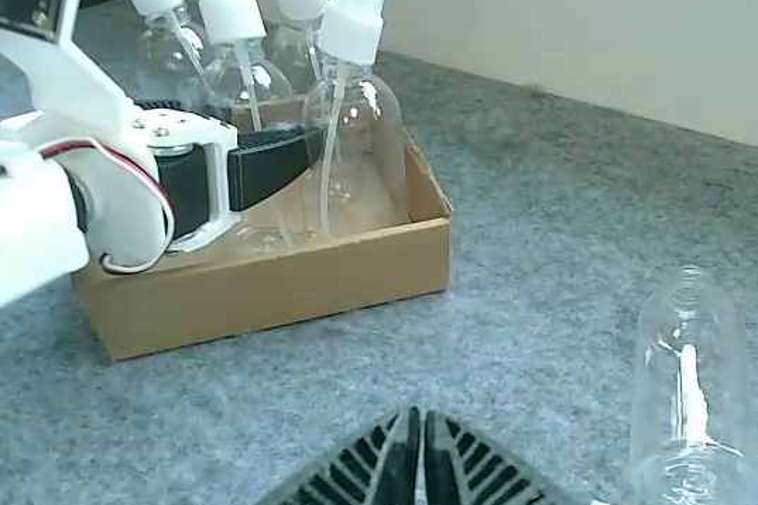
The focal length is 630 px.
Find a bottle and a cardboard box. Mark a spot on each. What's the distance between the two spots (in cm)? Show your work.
Bottle: pixel (695, 469), depth ≈ 23.1 cm
Cardboard box: pixel (215, 292), depth ≈ 25.9 cm
Difference across the image ≈ 19.6 cm
Depth difference = 25.9 - 23.1 = 2.8 cm
Total distance = √(difference across the image² + depth difference²) = √(19.6² + 2.8²) = 19.8 cm
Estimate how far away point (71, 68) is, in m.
0.193
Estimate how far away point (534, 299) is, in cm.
30.0
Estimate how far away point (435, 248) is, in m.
0.284
